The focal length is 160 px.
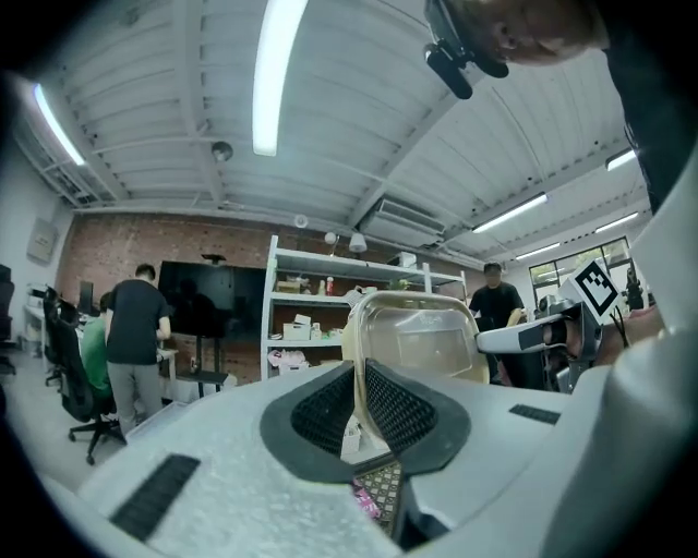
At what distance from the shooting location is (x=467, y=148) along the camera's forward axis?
1272 mm

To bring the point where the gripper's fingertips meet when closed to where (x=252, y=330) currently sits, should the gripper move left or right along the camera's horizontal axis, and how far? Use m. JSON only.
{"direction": "left", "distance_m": 0.977}

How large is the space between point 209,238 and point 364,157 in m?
2.141

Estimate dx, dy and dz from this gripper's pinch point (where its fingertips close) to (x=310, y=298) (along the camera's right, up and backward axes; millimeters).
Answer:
(-417, -123, -1380)

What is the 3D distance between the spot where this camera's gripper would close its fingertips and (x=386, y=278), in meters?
2.401

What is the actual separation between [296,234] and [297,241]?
0.343 ft

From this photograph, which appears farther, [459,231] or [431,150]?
[459,231]

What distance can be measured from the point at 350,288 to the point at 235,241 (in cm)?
169.7

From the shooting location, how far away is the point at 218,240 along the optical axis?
175.6 centimetres

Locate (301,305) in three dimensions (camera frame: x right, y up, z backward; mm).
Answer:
(-667, -337, -2010)

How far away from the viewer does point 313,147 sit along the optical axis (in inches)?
55.02

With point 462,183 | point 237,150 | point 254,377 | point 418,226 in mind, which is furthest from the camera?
point 418,226

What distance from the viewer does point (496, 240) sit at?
312.7 centimetres

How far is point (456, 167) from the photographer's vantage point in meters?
1.538

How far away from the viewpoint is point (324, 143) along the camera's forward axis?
1360mm

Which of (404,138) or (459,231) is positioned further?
(459,231)

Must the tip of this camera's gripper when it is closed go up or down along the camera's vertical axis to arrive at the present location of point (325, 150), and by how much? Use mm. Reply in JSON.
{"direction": "up", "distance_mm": 1389}

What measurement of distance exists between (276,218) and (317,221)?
0.574 m

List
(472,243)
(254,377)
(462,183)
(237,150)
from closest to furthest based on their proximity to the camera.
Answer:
(237,150) → (254,377) → (462,183) → (472,243)

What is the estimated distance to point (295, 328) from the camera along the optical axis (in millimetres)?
1369

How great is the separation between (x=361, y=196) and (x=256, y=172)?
139.8cm

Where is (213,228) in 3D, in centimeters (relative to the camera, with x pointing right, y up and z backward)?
(-187.3, 67.6, -174.6)

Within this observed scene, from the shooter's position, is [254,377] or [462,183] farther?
[462,183]

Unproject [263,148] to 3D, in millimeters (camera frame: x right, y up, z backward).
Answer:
(-725, 1041, -1012)

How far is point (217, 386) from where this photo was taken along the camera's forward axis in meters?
1.193

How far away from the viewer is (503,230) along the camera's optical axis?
2733 millimetres

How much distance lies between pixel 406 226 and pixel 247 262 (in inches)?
88.30
